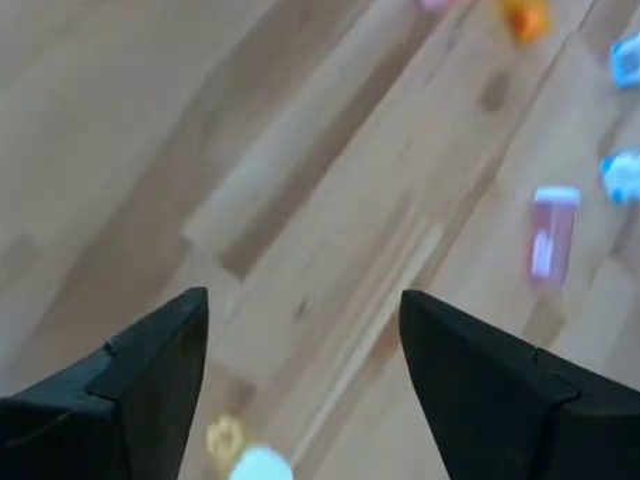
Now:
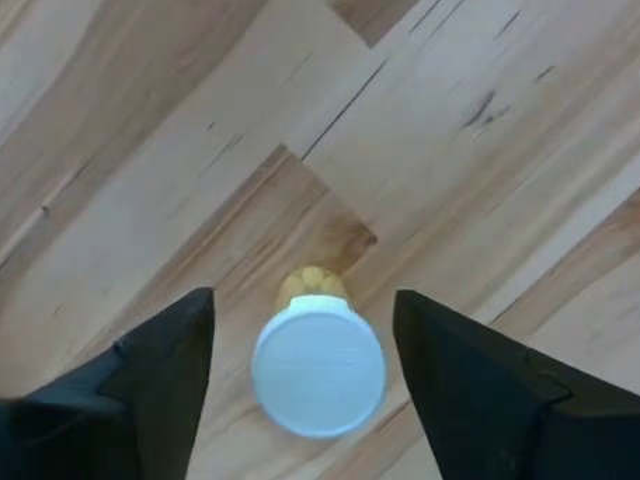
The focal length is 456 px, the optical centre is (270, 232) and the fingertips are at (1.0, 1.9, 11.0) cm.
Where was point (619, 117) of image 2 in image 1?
[364, 303]
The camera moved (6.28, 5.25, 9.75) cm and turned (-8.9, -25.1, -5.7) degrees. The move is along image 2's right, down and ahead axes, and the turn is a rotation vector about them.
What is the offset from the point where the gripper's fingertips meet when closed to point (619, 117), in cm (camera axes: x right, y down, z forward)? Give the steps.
Same point in image 1: (364, 303)
Lens distortion: small
Corrected for the turn = (364, 303) rotated by (8.9, 25.1, 5.7) degrees = (601, 260)
Disparity in y = 260 - 117 = 143 px
Pixels from centre = 260 - 232 = 28 px
Depth = (focal length · move down - pixels from centre · move ahead) / disparity = (456 · 5.25 - 28 · 9.75) / 143 = (2394 - 273) / 143 = 2121 / 143 = 14.8 cm
Right of the camera ≈ 11.5 cm
Down from the camera ≈ -3.8 cm
Offset = (right, down, depth) - fingertips = (11.5, -3.8, 14.8) - (1.0, 1.9, 11.0) = (10.5, -5.7, 3.8) cm
Is that point where the fingertips would close? no
